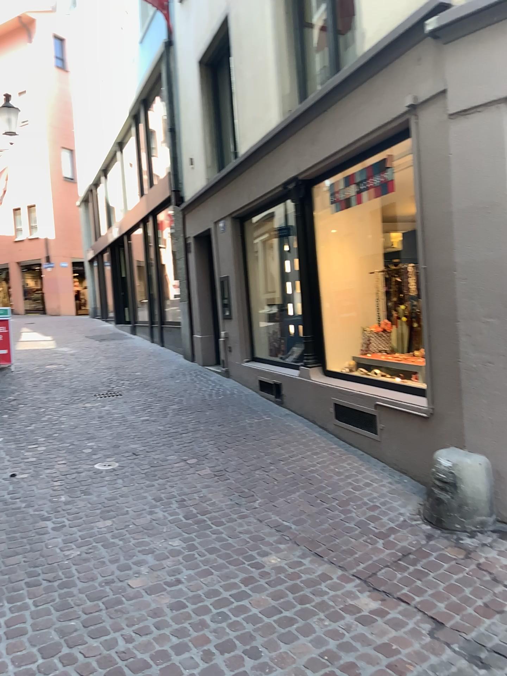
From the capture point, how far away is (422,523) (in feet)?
12.0

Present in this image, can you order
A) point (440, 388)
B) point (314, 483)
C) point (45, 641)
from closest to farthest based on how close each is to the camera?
point (45, 641) < point (440, 388) < point (314, 483)

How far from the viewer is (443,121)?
363 cm

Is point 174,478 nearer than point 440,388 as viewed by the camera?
No

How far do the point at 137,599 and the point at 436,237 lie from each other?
9.49 ft

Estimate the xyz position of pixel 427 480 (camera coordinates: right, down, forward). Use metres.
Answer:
(1.22, 1.02, 3.97)

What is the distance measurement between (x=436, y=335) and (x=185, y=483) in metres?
2.26

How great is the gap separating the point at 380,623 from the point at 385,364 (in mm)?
2508

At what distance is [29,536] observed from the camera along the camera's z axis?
3615 mm

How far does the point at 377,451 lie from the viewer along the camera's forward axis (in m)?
4.86

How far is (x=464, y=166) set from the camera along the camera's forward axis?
3.56 m

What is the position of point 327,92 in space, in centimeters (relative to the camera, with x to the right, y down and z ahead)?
(62, -209, 482)

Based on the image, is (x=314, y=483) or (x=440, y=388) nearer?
(x=440, y=388)

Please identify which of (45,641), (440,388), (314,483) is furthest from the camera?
(314,483)

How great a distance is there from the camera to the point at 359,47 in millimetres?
4523

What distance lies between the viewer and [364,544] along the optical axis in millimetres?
3453

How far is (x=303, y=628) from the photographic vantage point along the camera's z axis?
2.65 m

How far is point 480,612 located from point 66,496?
2946mm

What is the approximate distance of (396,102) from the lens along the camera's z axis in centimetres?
410

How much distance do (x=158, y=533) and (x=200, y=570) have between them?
564 millimetres

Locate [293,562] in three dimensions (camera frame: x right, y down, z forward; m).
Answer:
(0.22, 1.32, 3.27)

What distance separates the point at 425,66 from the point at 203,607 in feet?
11.8
